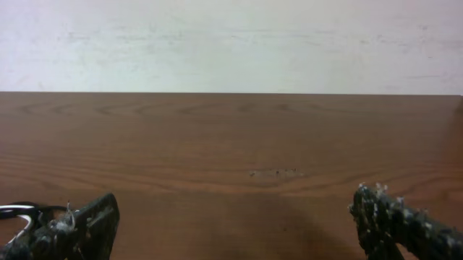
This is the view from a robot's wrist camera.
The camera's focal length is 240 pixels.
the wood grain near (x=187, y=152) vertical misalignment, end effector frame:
down by 13.0cm
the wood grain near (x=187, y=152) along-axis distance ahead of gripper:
27.2cm
